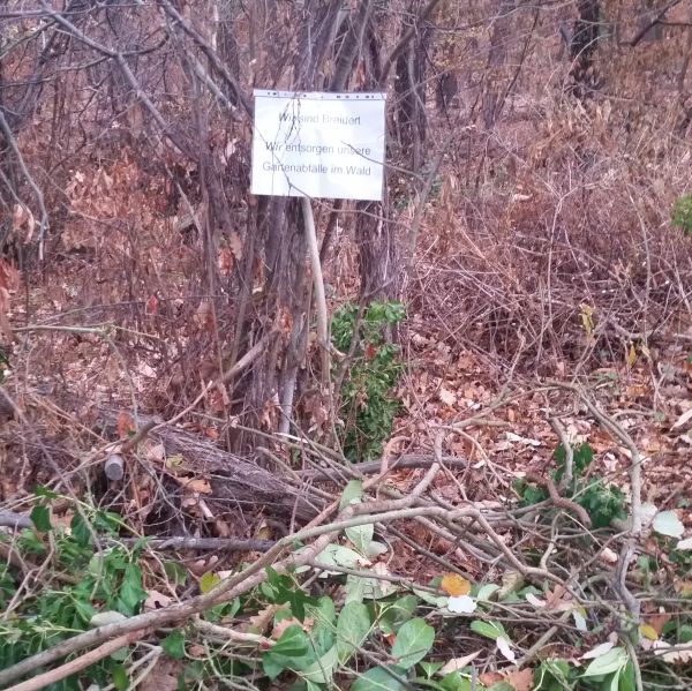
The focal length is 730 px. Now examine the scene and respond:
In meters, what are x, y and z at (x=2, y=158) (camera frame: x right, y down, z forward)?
(-1.73, -0.94, 3.70)

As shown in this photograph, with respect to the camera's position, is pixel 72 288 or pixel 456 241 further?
pixel 456 241

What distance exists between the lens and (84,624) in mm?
2006

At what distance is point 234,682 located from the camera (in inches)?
79.4

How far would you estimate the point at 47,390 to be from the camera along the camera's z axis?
2922mm

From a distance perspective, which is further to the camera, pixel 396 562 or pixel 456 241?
pixel 456 241

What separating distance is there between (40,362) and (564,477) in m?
2.15

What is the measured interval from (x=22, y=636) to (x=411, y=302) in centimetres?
324

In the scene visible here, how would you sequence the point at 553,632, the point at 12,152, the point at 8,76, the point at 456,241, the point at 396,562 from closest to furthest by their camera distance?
the point at 553,632 < the point at 396,562 < the point at 12,152 < the point at 8,76 < the point at 456,241

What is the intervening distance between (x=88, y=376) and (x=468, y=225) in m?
3.08

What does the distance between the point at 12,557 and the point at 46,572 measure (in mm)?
125

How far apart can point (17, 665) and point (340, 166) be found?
1.95 metres

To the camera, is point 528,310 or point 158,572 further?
point 528,310

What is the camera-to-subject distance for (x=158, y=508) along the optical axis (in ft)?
8.80

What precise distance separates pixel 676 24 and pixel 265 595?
7.36 meters

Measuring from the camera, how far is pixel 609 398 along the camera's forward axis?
398 cm

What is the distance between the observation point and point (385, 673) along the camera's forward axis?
1966mm

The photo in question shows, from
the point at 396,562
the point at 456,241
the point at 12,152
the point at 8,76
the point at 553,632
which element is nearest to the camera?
the point at 553,632

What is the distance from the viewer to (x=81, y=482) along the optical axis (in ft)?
8.69

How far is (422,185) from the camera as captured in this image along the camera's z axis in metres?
4.08

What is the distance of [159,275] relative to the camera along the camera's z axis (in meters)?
3.06

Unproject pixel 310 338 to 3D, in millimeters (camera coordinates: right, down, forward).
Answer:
(-149, -29, 3098)

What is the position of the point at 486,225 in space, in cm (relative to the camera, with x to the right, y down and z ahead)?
(99, -85, 519)
